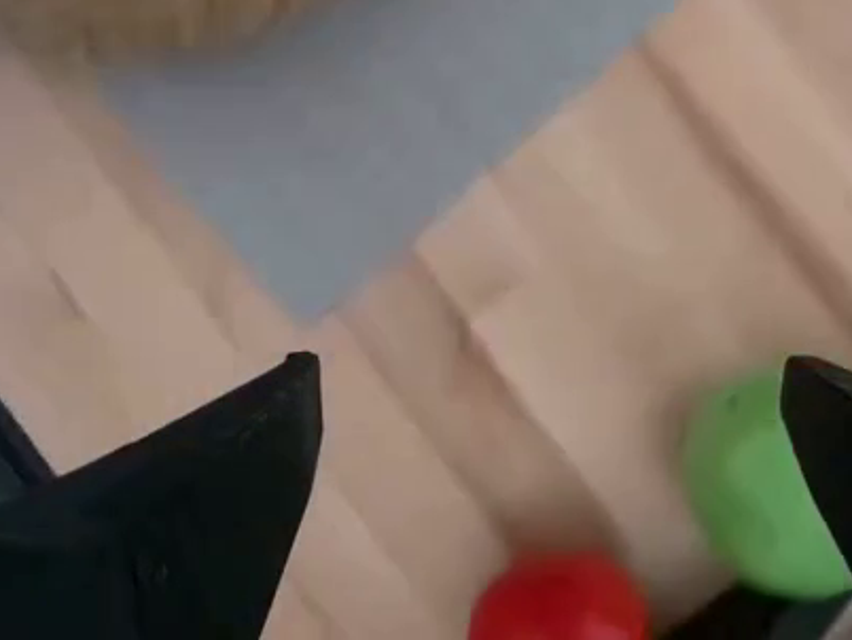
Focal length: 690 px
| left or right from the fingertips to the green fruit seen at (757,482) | right |
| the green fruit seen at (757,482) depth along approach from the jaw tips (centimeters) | 10 |
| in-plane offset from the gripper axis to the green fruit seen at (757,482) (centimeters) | right 8; down 10 |
